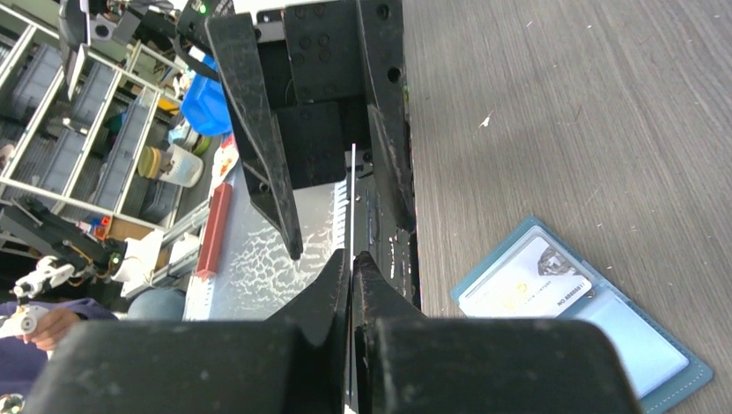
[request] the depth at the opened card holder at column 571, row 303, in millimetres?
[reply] 282 millimetres
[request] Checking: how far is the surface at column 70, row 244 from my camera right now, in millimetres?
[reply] 919 millimetres
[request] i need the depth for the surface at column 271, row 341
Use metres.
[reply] 0.034 metres
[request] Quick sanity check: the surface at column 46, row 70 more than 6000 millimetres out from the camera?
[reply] Nope
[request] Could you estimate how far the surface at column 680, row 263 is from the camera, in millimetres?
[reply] 257 millimetres
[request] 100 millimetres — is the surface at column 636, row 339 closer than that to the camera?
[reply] Nope
